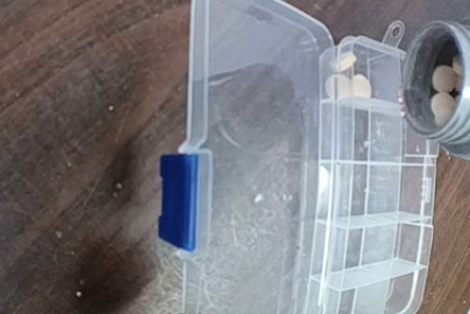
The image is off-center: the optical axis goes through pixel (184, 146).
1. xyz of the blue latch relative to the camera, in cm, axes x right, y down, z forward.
[-0.1, 0.6, 9.1]
